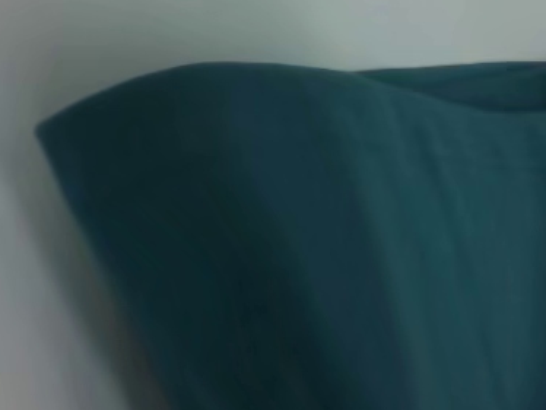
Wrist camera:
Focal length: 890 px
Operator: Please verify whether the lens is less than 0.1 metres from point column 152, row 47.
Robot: no
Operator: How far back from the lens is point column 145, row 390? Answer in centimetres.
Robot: 20.8 centimetres
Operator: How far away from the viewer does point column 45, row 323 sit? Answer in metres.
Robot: 0.196 metres
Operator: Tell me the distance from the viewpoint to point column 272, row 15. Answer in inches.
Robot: 10.7 inches
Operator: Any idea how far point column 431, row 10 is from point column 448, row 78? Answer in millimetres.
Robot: 29 millimetres
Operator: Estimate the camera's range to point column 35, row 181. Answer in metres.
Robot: 0.204 metres
